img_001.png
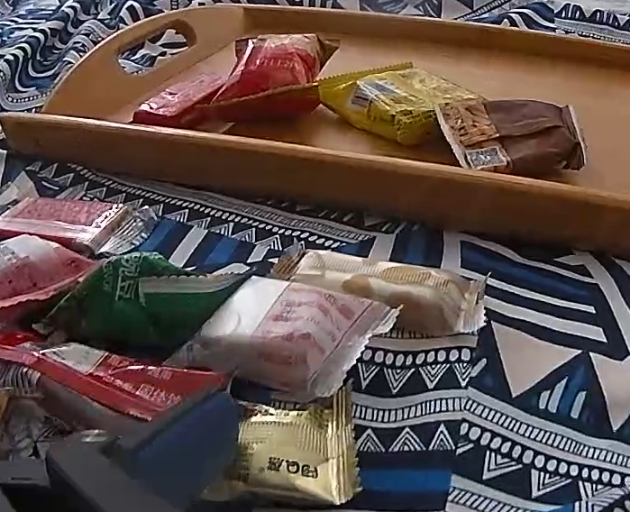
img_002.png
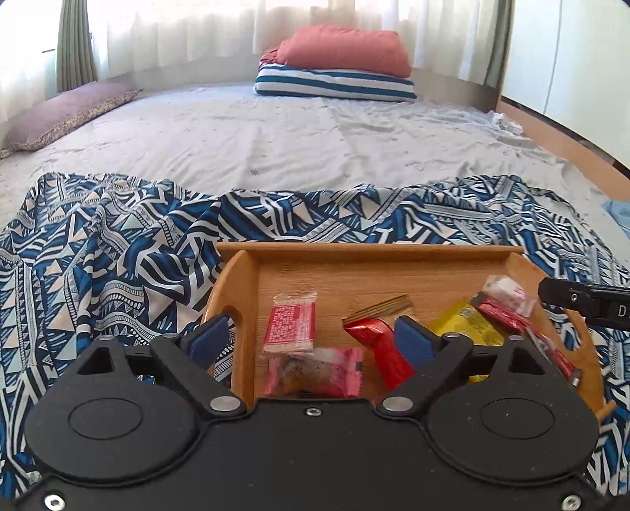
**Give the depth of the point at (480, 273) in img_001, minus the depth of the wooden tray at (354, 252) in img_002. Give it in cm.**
-4.9 cm

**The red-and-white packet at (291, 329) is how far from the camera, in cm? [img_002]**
20.4 cm

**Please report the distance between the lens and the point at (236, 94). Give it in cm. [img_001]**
34.0 cm

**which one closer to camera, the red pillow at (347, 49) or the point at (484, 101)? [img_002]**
the red pillow at (347, 49)

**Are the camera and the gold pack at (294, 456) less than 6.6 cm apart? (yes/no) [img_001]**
no

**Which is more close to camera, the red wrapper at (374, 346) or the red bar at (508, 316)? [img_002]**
the red wrapper

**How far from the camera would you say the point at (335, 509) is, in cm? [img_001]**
15.2 cm

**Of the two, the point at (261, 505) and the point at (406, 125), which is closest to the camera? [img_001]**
the point at (261, 505)

